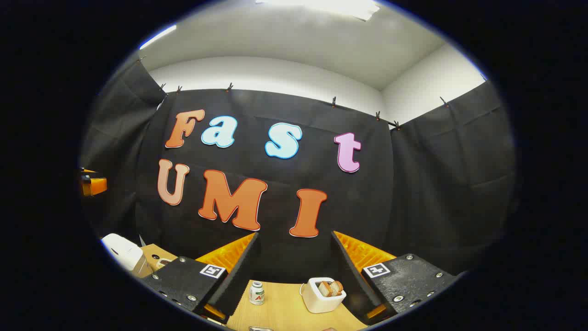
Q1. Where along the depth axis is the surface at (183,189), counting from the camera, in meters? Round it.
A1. 0.69

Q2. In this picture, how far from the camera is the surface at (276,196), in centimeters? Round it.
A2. 75

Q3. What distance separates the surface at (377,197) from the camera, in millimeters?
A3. 818

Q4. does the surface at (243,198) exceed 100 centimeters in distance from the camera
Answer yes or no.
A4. no

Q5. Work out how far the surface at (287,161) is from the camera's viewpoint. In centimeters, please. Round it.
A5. 81

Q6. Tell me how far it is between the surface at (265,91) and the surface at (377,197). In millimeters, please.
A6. 1139

